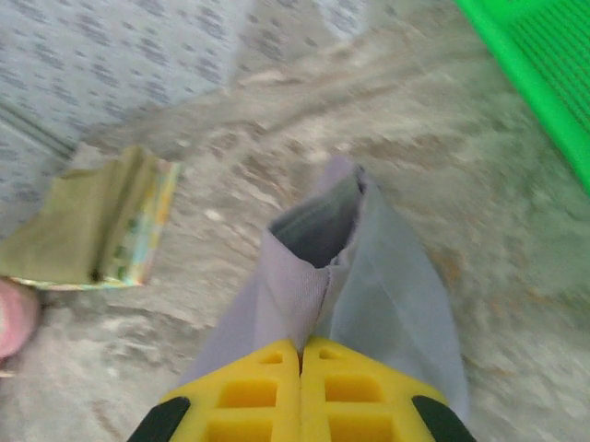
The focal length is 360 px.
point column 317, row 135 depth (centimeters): 44.6
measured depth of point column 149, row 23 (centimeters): 51.3
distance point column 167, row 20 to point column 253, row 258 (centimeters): 36.8
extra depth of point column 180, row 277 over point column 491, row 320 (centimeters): 17.6
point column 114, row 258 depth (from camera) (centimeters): 45.7
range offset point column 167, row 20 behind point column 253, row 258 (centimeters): 10.1
